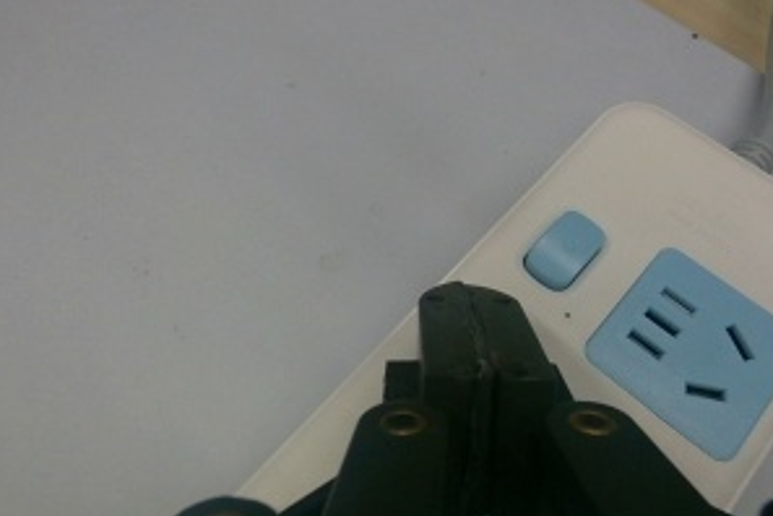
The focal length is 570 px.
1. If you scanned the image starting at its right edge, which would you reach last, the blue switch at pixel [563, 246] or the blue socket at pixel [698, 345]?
The blue switch.
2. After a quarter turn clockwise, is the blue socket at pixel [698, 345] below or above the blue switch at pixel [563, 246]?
Below.
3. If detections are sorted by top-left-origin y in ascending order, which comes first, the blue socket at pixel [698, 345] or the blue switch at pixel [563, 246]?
The blue switch.
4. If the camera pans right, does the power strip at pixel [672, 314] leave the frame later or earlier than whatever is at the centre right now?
Later.
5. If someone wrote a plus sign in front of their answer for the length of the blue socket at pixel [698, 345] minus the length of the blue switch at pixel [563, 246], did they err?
No.
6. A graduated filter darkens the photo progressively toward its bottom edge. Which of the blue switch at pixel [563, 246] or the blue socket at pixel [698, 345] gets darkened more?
The blue socket.
